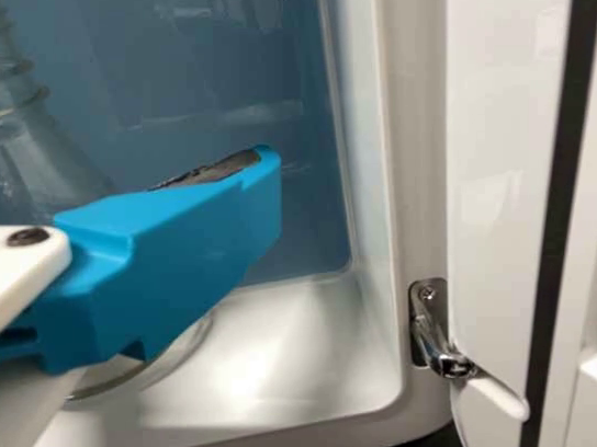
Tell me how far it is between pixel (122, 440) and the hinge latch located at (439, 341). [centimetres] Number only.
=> 11.7
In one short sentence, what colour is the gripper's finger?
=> The gripper's finger is bright blue.
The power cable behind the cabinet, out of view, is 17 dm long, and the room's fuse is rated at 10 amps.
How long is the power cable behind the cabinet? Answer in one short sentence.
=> The power cable is 17 dm long.
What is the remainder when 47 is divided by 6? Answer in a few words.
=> The remainder is 5.
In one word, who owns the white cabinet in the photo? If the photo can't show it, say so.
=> Unknown
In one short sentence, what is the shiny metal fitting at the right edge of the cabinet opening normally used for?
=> It is normally used to connect or fasten a door to the cabinet's frame.
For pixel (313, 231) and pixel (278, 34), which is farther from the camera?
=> pixel (313, 231)
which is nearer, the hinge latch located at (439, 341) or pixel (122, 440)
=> hinge latch located at (439, 341)
